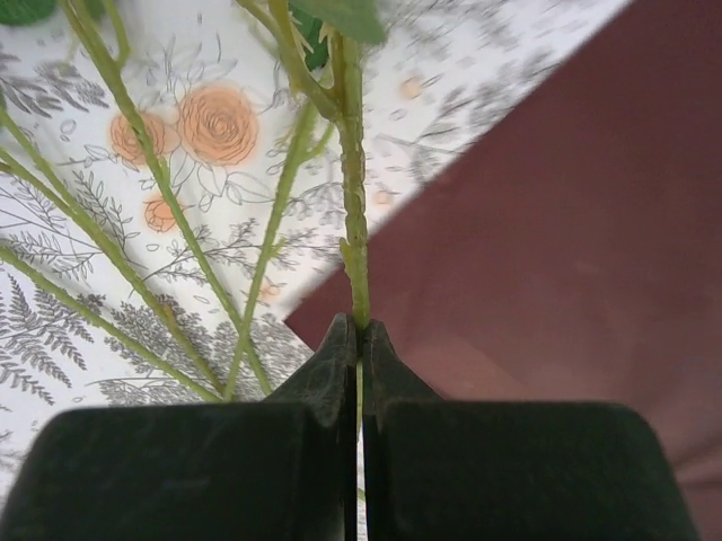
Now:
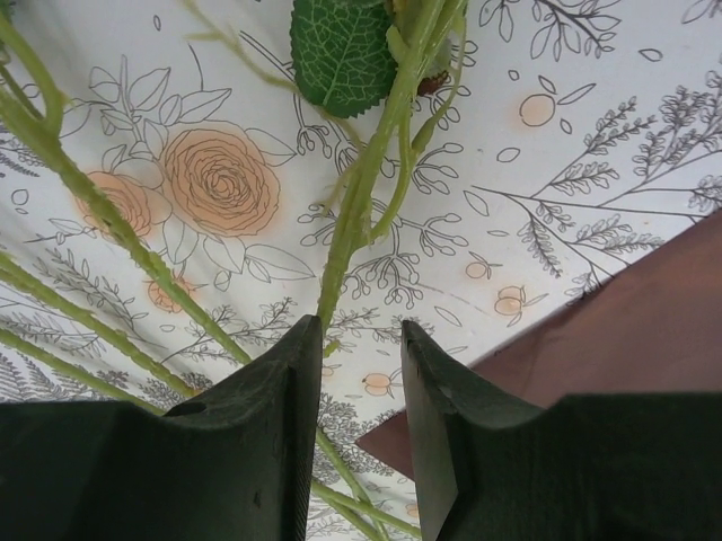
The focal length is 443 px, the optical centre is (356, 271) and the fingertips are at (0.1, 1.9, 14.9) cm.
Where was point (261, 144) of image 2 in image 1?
[250, 98]
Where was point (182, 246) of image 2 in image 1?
[181, 172]
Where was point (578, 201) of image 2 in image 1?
[440, 147]
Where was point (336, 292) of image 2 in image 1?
[281, 213]
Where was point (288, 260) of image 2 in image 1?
[256, 186]
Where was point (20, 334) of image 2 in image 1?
[19, 254]
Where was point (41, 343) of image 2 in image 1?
[35, 264]
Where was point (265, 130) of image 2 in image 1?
[255, 88]
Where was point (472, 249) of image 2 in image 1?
[380, 180]
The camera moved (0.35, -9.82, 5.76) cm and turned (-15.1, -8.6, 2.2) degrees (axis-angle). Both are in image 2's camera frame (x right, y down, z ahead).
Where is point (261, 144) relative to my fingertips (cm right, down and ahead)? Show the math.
Same point in image 1: (250, 98)
Lens distortion: small
Without the rotation = (250, 98) rotated by (15.1, 8.6, -2.2) degrees = (298, -45)
Shift in y = -45 - 144 = -189 px
Pixels from centre = -45 - 271 = -316 px
Depth = (focal length * move down - pixels from centre * move ahead) / shift = (443 * (-9.82) - (-316) * 5.76) / (-189) = (-4350.26 - (-1820.16)) / (-189) = -2530.1 / (-189) = 13.4 cm
Right of the camera = (x - centre x) * depth / focal length = (261 - 356) * 13.4 / 443 = -2.9 cm
Down from the camera = (y - centre y) * depth / focal length = (144 - 271) * 13.4 / 443 = -3.8 cm
Offset = (right, down, depth) - fingertips = (-2.9, -3.8, 13.4) - (0.1, 1.9, 14.9) = (-3.0, -5.7, -1.5) cm
Between the fingers? no
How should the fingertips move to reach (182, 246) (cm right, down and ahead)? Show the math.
Same point in image 1: (181, 172)
Lens distortion: small
Without the rotation = (181, 172) rotated by (15.1, 8.6, -2.2) degrees = (236, 53)
Shift in y = 53 - 246 = -193 px
Pixels from centre = 53 - 271 = -218 px
Depth = (focal length * move down - pixels from centre * move ahead) / shift = (443 * (-9.82) - (-218) * 5.76) / (-193) = (-4350.26 - (-1255.68)) / (-193) = -3094.58 / (-193) = 16.0 cm
Right of the camera = (x - centre x) * depth / focal length = (182 - 356) * 16.0 / 443 = -6.3 cm
Down from the camera = (y - centre y) * depth / focal length = (246 - 271) * 16.0 / 443 = -0.9 cm
Offset = (right, down, depth) - fingertips = (-6.3, -0.9, 16.0) - (0.1, 1.9, 14.9) = (-6.4, -2.8, 1.1) cm
Between the fingers? no
